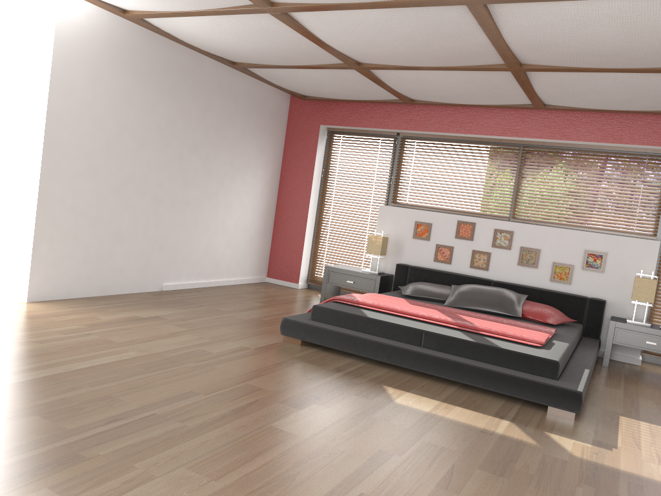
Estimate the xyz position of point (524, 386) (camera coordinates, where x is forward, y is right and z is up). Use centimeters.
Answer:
(362, 123, -87)

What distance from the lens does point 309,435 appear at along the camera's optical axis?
2711 mm

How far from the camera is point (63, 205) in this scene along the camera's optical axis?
4740 mm

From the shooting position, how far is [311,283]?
24.5 ft

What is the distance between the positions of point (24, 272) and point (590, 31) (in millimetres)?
4435

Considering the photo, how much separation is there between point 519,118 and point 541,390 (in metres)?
3.47

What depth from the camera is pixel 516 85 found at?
5.02 m

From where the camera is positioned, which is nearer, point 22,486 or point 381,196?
point 22,486

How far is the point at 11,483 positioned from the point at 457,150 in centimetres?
569

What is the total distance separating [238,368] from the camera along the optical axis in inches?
142

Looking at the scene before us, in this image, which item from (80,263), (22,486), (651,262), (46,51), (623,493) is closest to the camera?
(22,486)

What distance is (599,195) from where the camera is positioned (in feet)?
19.5

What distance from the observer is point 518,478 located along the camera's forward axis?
2562 mm

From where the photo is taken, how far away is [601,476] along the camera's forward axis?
2.71 metres

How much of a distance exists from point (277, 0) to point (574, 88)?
258 centimetres

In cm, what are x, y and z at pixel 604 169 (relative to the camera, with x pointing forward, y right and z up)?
(588, 282, 81)

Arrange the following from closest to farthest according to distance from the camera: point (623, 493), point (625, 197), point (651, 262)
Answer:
point (623, 493)
point (651, 262)
point (625, 197)

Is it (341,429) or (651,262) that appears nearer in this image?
(341,429)

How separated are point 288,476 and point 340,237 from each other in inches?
202

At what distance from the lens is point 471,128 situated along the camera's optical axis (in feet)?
20.8

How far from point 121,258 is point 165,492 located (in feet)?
12.1

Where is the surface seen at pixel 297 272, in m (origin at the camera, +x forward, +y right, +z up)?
(7.37, -0.43, -0.32)

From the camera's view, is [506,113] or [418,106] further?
[418,106]
